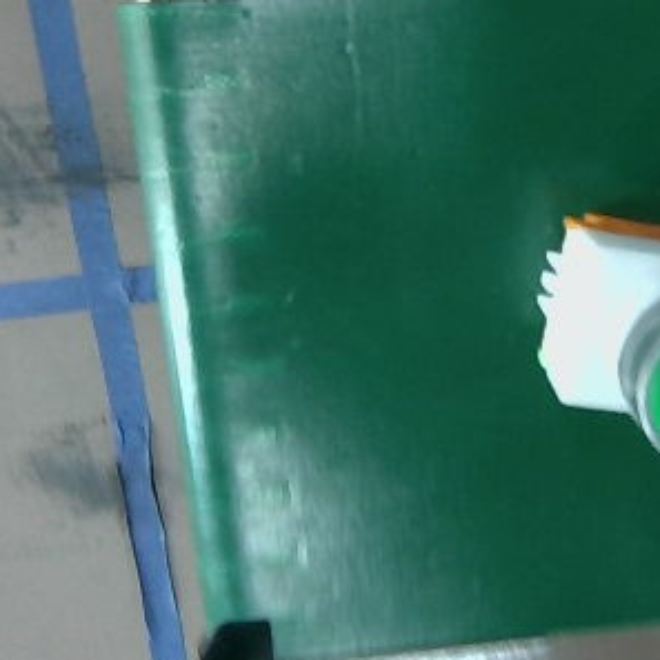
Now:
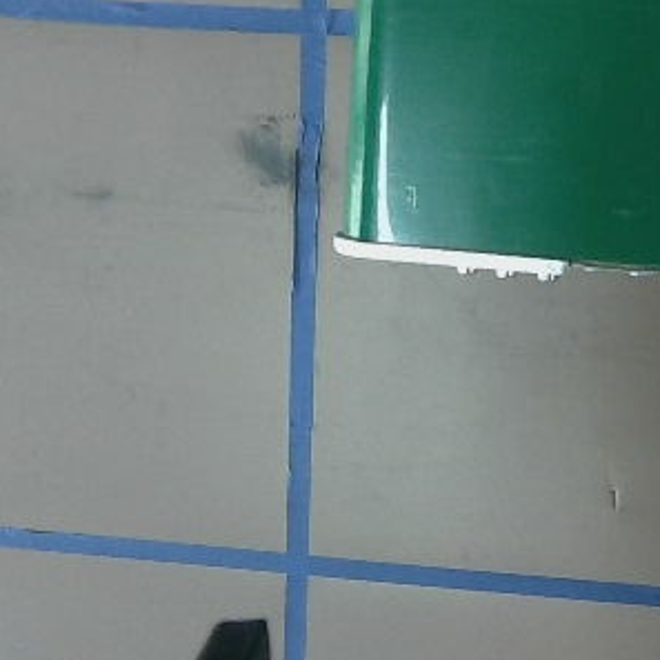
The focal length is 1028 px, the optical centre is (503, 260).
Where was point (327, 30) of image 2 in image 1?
[130, 297]
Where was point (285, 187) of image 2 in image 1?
[111, 514]
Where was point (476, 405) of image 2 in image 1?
out of view
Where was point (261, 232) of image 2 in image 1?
[88, 576]
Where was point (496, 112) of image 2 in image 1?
[417, 469]
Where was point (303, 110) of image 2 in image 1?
[115, 408]
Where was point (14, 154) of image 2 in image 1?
out of view
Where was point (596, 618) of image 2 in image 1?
out of view
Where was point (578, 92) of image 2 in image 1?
[537, 419]
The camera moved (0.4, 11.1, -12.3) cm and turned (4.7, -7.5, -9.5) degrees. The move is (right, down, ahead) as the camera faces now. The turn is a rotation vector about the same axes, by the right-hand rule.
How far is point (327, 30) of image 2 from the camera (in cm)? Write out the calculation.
Match in image 1: (130, 297)
Lens distortion: small
With the camera's turn undone = (130, 297) rotated by (-4.7, 7.5, 9.5) degrees = (267, 329)
Shift in y = 329 - 30 = 299 px
Pixels from centre = 329 - 260 = 69 px
Depth = (focal length × move down - pixels from centre × move ahead) / shift = (1028 × 11.1 - 69 × (-12.3)) / 299 = (11410.8 - (-848.7)) / 299 = 12259.5 / 299 = 41.0 cm
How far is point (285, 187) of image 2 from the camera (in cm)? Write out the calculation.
Match in image 1: (111, 514)
Lens distortion: small
With the camera's turn undone = (111, 514) rotated by (-4.7, 7.5, 9.5) degrees = (210, 536)
Shift in y = 536 - 187 = 349 px
Pixels from centre = 536 - 260 = 276 px
Depth = (focal length × move down - pixels from centre × move ahead) / shift = (1028 × 11.1 - 276 × (-12.3)) / 349 = (11410.8 - (-3394.8)) / 349 = 14805.6 / 349 = 42.4 cm
